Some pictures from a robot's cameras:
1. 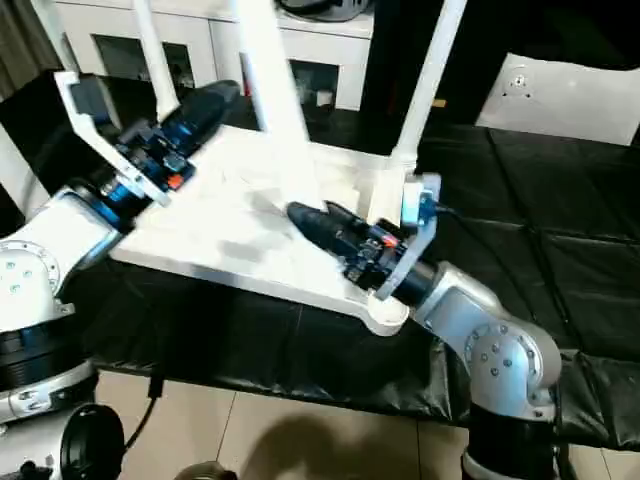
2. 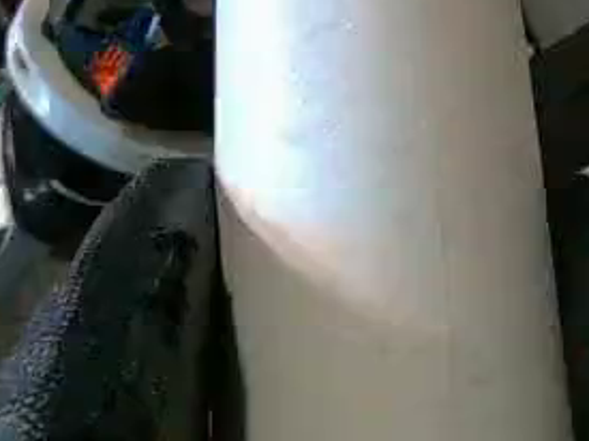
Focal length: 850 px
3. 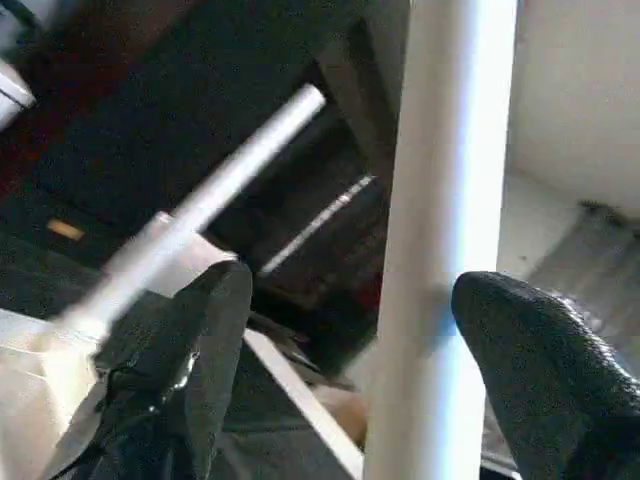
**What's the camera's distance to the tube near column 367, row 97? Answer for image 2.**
8.9 cm.

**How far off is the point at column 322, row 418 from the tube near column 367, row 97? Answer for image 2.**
3.3 cm.

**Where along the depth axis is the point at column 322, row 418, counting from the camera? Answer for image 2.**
8.6 cm.

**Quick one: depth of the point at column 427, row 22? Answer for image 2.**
9.0 cm.

